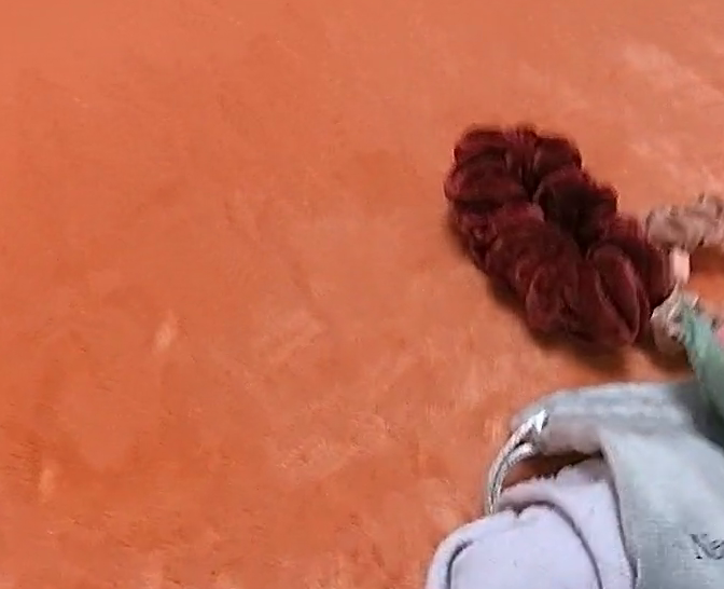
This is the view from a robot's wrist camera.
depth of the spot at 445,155 approx. 25.8 cm
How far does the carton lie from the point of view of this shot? The camera can't see the carton from here.
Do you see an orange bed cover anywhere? yes
